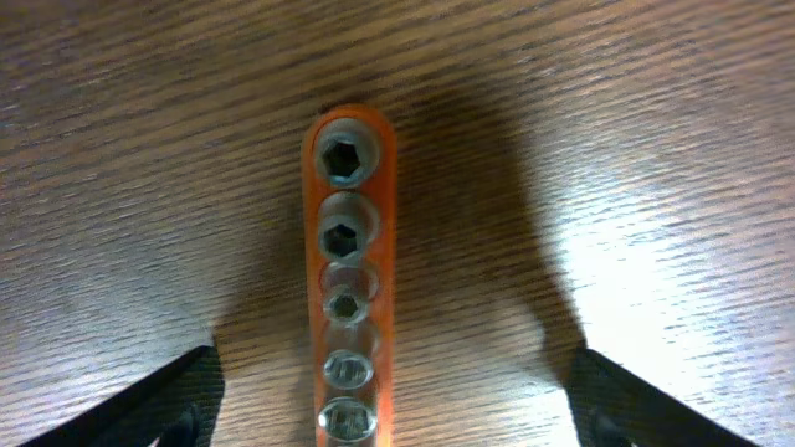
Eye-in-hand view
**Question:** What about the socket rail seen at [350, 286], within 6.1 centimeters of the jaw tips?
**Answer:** Yes

